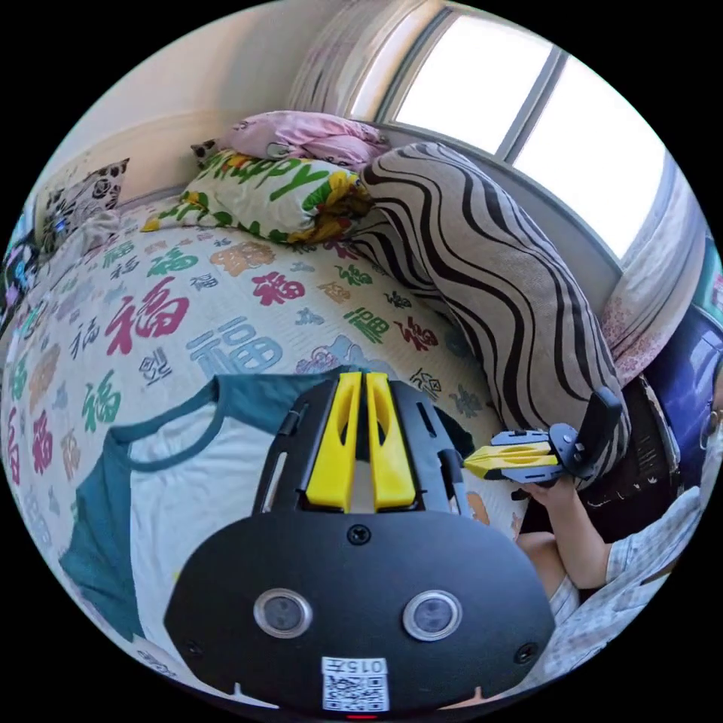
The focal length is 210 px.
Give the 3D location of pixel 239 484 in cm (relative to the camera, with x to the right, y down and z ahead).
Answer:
(-18.7, 17.2, 25.5)

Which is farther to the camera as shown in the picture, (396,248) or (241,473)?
(396,248)

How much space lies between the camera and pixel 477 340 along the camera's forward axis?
0.46 metres

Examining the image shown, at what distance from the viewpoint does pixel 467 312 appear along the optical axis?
460 millimetres

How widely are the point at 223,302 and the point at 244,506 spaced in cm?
44.7

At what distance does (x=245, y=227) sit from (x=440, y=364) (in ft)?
2.90

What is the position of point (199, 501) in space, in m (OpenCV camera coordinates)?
(-0.241, 0.194, 0.215)

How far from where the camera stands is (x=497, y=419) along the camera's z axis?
20.67 inches

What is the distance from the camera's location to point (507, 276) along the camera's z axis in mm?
384

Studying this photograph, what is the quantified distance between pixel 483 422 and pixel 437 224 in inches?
20.45

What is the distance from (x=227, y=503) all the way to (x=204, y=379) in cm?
22.0

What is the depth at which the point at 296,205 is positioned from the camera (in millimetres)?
556

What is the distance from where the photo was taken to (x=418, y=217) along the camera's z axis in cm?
46.2

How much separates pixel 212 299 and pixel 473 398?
73.7 cm

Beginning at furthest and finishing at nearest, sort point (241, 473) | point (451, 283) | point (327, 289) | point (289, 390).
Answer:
point (327, 289)
point (451, 283)
point (289, 390)
point (241, 473)

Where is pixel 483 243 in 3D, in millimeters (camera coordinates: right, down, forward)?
(278, -293, 399)

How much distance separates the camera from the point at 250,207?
23.44 inches

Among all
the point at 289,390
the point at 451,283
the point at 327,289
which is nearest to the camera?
the point at 289,390

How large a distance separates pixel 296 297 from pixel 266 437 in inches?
14.63

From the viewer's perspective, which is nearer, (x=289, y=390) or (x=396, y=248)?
(x=289, y=390)

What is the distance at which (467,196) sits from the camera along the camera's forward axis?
0.41m

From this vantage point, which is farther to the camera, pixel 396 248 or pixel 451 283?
pixel 396 248

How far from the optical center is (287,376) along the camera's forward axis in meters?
0.39
